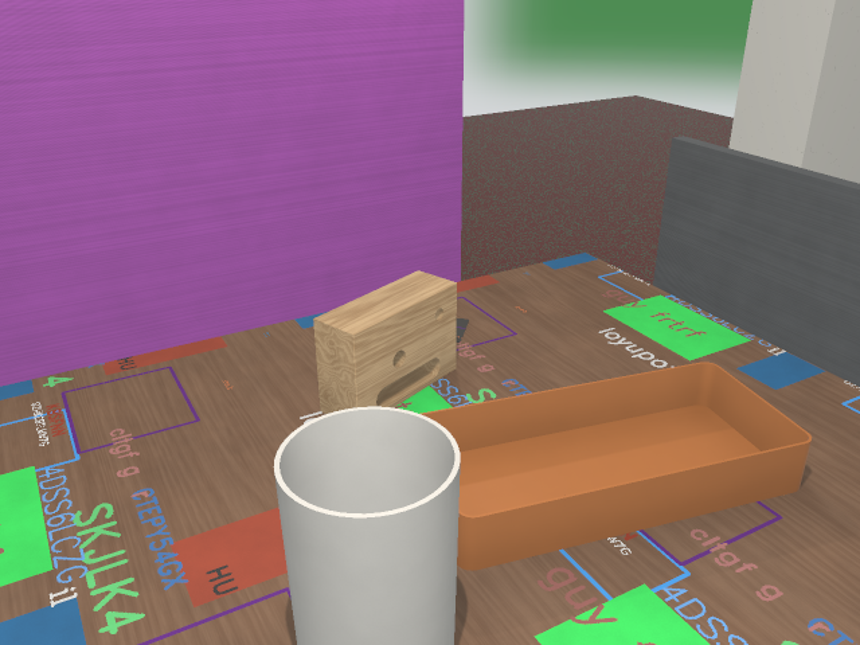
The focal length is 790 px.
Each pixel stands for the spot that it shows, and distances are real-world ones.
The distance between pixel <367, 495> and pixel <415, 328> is 24.6 cm.
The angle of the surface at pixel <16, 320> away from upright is 0°.
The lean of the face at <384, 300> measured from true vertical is 90°.
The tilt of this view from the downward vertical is 64°.
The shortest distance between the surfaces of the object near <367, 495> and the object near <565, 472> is 4.0 cm.
